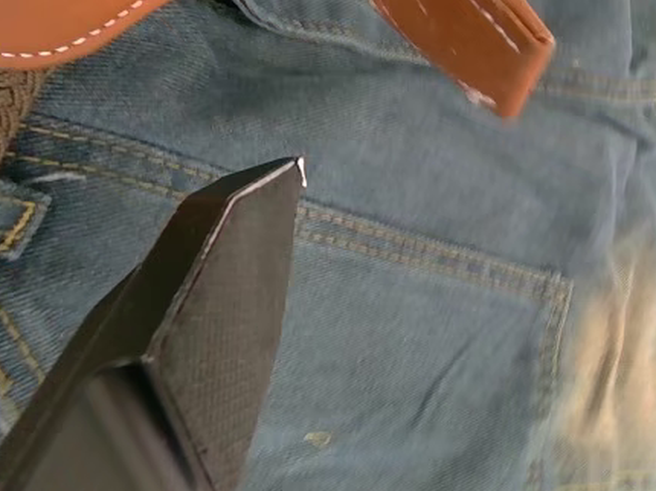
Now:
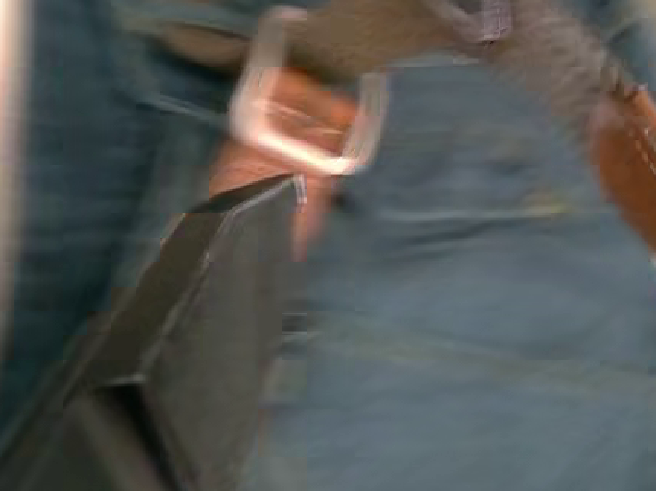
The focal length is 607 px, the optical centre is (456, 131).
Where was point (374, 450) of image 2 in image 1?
hidden
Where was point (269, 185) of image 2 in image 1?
on the gripper
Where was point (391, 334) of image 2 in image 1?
hidden
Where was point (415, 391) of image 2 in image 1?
hidden
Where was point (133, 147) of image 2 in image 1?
out of view
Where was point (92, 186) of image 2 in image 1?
out of view
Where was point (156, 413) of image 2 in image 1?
on the gripper
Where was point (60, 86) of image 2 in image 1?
out of view
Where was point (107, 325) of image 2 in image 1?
on the gripper
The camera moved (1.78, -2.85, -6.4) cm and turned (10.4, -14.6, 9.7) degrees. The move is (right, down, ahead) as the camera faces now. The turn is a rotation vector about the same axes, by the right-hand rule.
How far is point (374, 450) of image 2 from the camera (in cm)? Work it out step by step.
In image 1: hidden, so can't triangulate
Depth ≈ 20.8 cm
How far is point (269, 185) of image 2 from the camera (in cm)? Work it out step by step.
In image 1: it moves with the camera, so can't triangulate
Depth ≈ 9.3 cm
